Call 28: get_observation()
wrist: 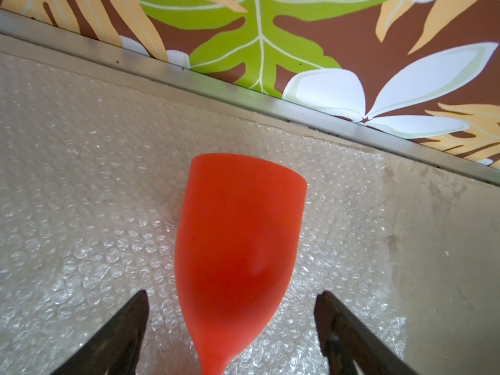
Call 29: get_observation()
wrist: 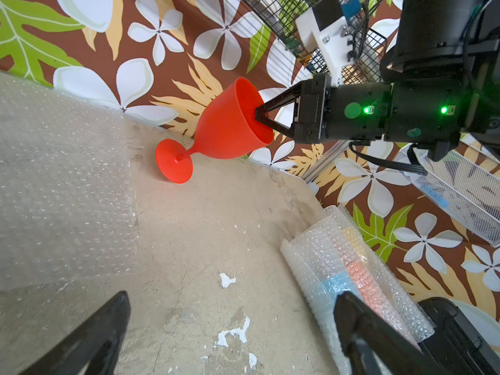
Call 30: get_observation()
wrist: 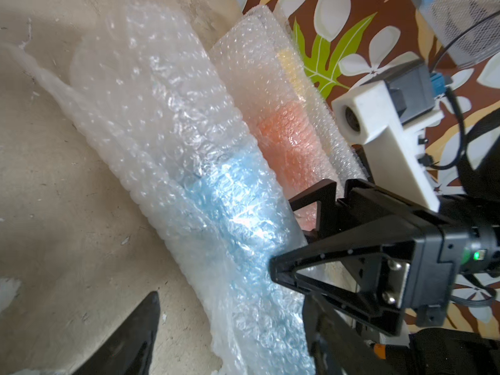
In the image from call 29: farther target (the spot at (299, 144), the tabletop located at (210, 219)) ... The spot at (299, 144)
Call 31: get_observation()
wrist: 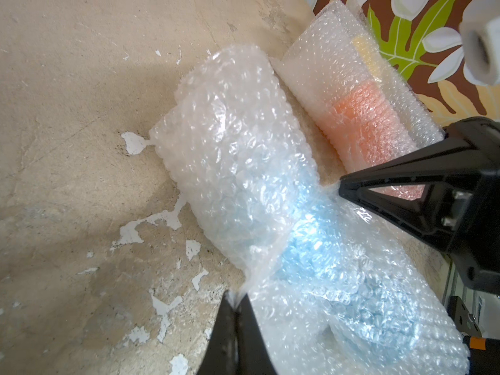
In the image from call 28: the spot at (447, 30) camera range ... 17cm
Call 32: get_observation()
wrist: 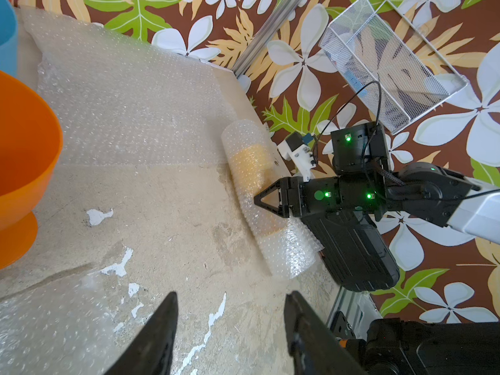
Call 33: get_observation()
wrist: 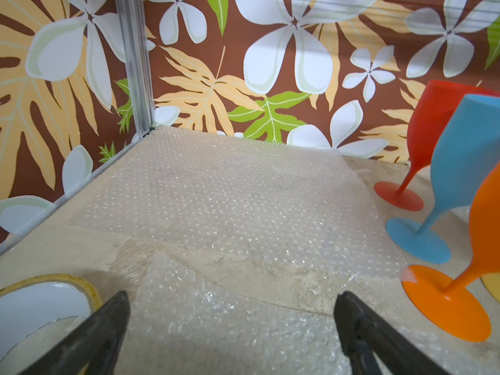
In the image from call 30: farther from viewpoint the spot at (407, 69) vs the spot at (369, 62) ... The spot at (369, 62)
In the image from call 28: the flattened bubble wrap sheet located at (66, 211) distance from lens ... 15cm
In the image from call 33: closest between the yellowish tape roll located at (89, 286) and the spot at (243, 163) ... The yellowish tape roll located at (89, 286)
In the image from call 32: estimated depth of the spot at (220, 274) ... 35cm
